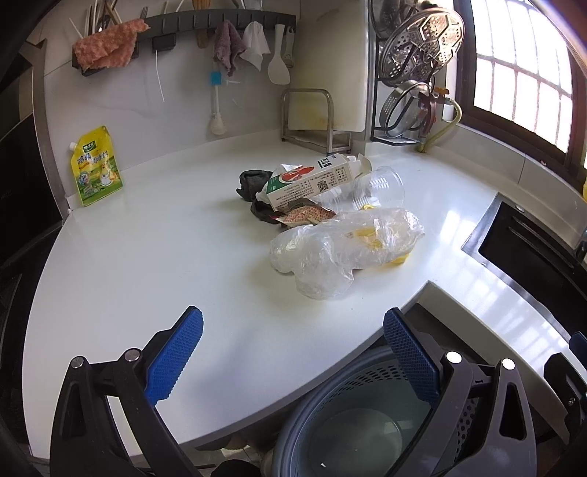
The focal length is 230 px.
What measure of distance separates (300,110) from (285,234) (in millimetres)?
488

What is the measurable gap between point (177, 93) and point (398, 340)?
2.077 feet

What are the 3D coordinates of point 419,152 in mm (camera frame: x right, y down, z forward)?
(426, -314, 628)

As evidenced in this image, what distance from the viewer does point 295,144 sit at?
0.608 metres

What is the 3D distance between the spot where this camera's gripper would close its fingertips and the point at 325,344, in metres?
0.054

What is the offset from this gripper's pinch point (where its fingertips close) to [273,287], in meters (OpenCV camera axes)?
(-0.018, 0.003, 0.073)

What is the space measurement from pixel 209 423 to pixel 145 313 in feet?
0.390

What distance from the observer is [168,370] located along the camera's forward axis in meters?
0.070

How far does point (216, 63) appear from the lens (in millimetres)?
409

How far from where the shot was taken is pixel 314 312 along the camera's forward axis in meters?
0.181

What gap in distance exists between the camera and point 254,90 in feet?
1.691

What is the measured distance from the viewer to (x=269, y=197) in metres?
0.251

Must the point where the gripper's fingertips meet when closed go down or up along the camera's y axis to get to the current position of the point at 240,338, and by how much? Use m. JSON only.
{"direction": "down", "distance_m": 0.037}

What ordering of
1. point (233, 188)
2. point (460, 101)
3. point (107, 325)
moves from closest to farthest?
point (107, 325) < point (233, 188) < point (460, 101)

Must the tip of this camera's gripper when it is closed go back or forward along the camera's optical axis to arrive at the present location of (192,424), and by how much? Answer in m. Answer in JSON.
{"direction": "back", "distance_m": 0.027}

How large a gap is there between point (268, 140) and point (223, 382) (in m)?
0.650

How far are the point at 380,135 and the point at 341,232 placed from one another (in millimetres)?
474

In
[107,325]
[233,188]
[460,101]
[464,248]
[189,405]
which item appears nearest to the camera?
[189,405]

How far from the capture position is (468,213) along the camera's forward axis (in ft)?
1.049

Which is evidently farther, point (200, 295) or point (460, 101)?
point (460, 101)

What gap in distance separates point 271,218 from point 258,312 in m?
0.131

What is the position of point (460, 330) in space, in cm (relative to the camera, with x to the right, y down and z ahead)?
(18.0, 9.1, 18.2)

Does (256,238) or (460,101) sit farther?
(460,101)

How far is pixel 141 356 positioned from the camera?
63 millimetres

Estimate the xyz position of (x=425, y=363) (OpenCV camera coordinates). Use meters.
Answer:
(0.050, 0.044, 0.066)

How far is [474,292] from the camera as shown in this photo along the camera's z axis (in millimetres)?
184
